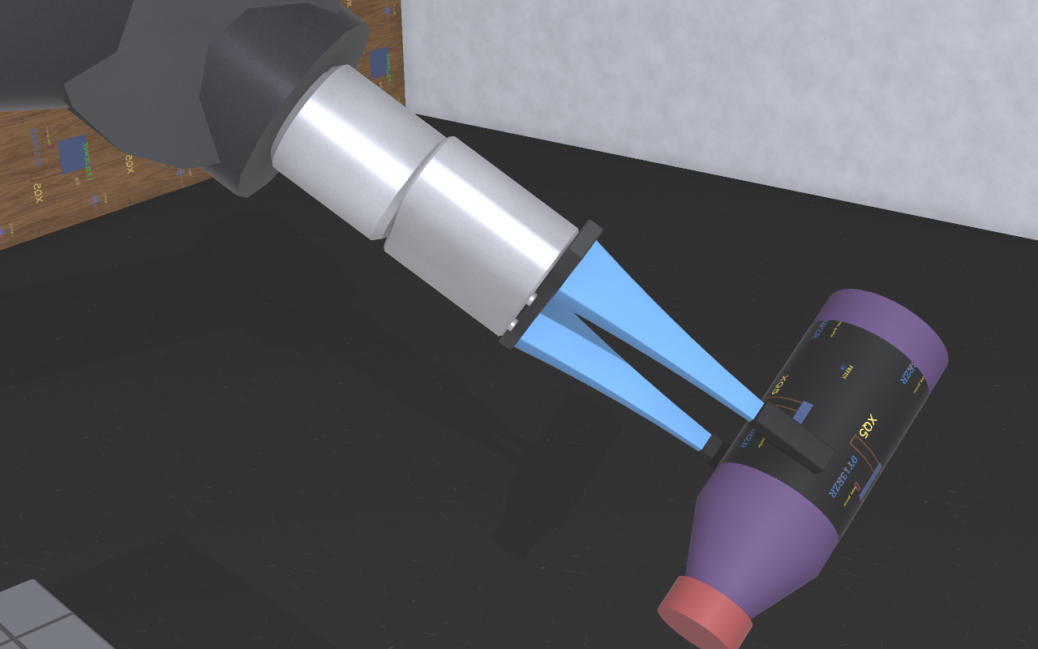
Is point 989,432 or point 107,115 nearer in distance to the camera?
point 107,115

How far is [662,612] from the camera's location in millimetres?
520

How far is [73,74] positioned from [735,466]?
25.5 centimetres

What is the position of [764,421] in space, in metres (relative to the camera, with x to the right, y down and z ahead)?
(0.082, 0.032, 0.507)

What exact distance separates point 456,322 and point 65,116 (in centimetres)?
107.8

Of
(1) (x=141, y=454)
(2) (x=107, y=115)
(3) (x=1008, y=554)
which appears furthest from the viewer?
(1) (x=141, y=454)

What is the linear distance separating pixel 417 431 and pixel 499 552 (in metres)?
0.392

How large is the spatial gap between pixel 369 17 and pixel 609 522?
7.170ft

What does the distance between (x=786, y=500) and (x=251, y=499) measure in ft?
6.015

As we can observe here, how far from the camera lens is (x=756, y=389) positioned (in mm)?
2581

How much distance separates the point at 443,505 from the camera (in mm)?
2241

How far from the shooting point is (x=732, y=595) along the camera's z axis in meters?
0.510

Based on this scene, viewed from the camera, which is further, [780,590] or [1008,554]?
[1008,554]

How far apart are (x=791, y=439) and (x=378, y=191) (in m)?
0.163

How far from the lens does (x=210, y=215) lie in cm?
344.1

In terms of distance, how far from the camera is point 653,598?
2.012 m

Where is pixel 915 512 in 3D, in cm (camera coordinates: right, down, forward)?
(57.7, 27.3, 220.4)

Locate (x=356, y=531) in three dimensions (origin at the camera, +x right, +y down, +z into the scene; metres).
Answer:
(-0.233, 0.297, 2.177)

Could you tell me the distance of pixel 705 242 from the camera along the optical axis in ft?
10.620

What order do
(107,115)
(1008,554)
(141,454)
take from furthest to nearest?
(141,454) > (1008,554) > (107,115)

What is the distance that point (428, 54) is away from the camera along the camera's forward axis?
13.425 ft

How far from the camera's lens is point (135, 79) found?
49.2 centimetres
